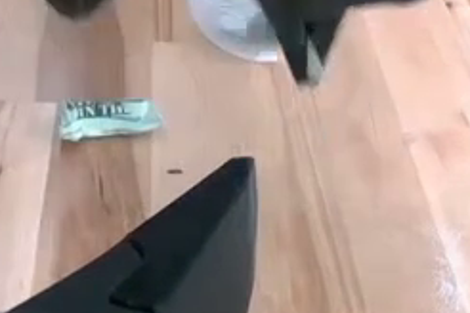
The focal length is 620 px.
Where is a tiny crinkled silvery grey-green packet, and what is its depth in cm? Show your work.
Location: (113, 115)
Edges: (59, 122), (160, 115)
Apparent size = sqrt((160 - 59)**2 + (122 - 115)**2) = 101 px
Actual size ~ 4.6 cm
Depth = focal length * actual size / apparent size = 620 * 4.6 / 101 = 28.2 cm
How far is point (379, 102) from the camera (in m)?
0.35
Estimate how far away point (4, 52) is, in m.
0.31
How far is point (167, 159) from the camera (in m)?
0.29
